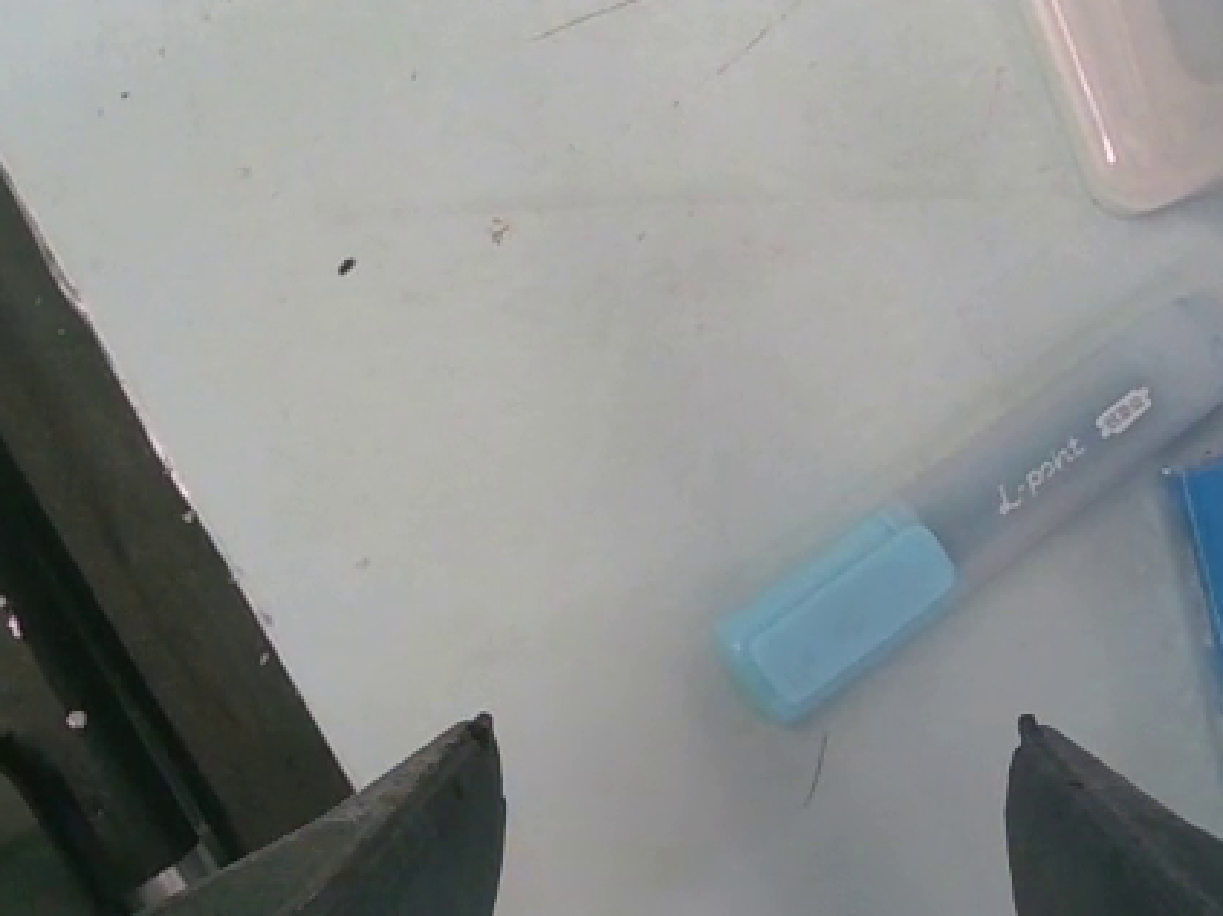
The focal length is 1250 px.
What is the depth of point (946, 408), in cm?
24.8
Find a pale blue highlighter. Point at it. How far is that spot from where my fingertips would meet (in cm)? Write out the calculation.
Where the fingertips would meet: at (751, 752), depth ~ 14.9 cm
Pale blue highlighter: at (1140, 379), depth ~ 24.5 cm
Ahead = object depth - fingertip depth = 24.5 - 14.9 = 9.6 cm
Right of the fingertips ~ 7.5 cm
Down from the fingertips ~ -6.2 cm
Total distance = sqrt(ahead**2 + right**2 + down**2) = sqrt(9.6**2 + 7.5**2 + (-6.2)**2) = 13.7 cm
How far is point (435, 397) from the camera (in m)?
0.23
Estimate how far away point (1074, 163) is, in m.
0.25
